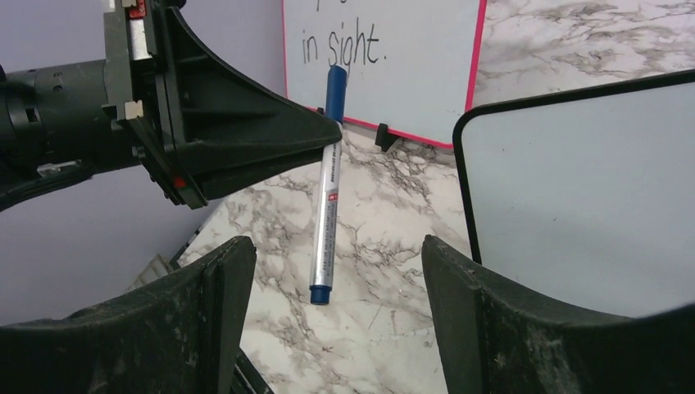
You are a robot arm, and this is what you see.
tool tip to the marker at pixel (x=326, y=213) = 27mm
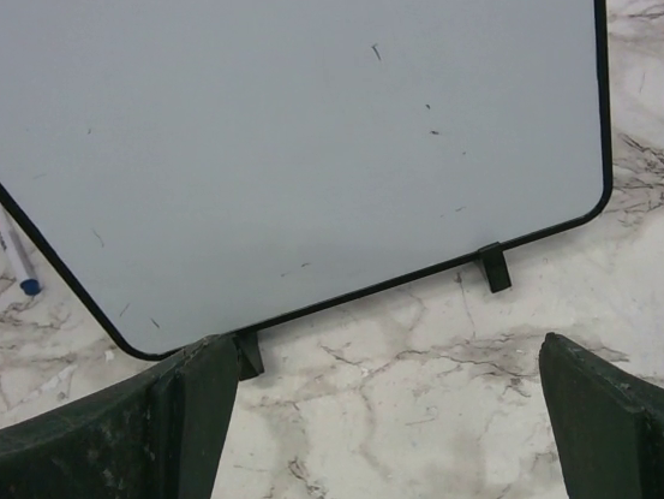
tool tip to the blue-capped marker at pixel (x=3, y=238) = 370mm
